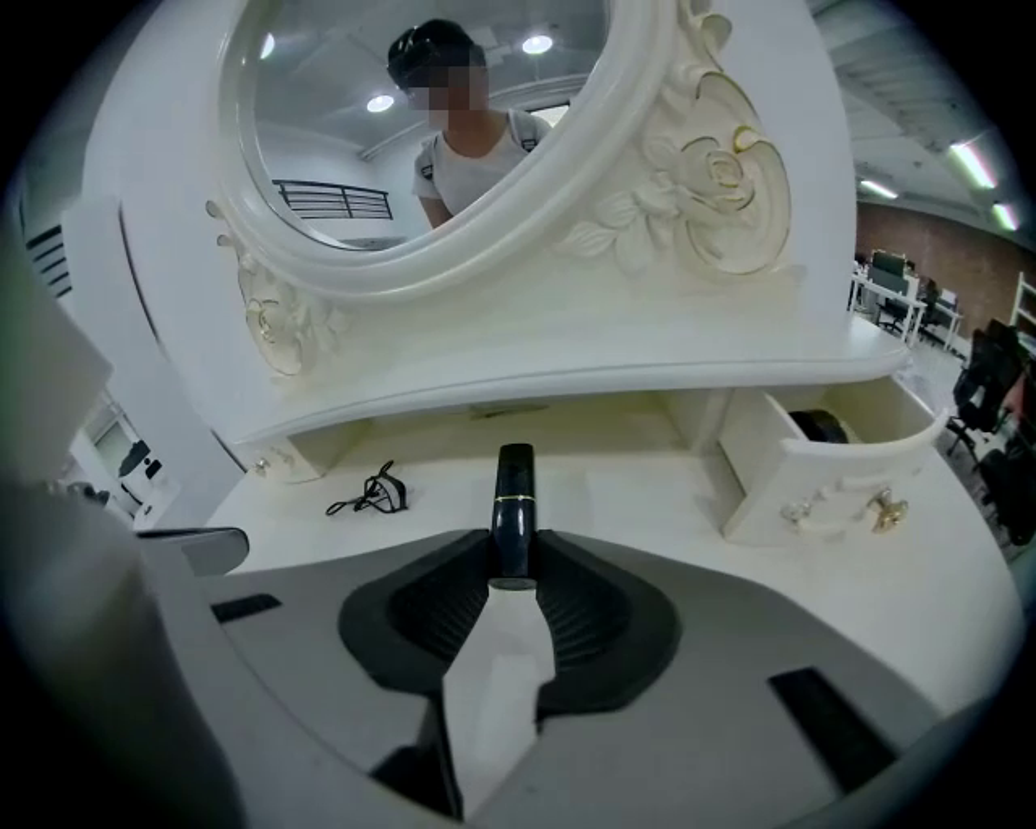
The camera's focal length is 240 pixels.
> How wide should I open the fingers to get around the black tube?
approx. 2.1 cm
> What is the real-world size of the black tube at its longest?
approx. 6.9 cm
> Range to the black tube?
approx. 12.2 cm
